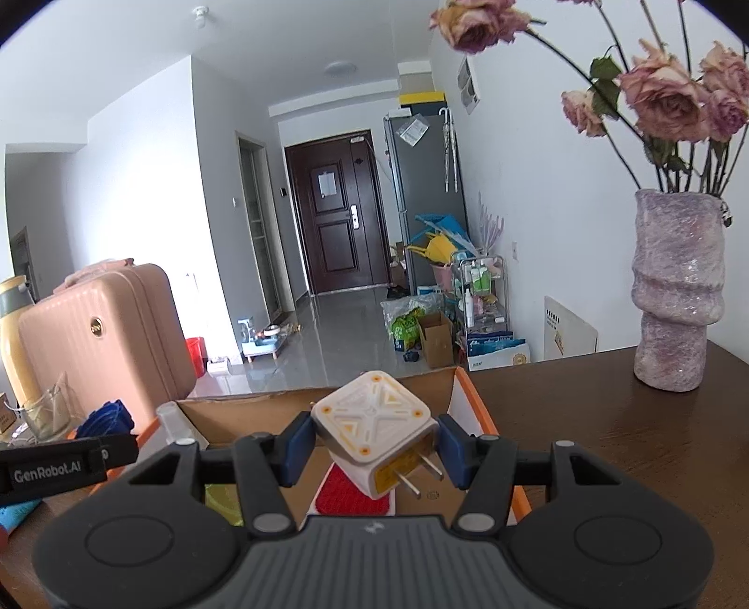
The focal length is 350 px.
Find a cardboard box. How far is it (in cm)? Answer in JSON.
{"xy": [435, 328], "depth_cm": 211.2}
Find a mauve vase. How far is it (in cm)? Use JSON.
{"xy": [669, 343], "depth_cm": 30.6}
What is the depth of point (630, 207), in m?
0.627
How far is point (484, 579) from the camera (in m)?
0.041
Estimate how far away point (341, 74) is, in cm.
308.1
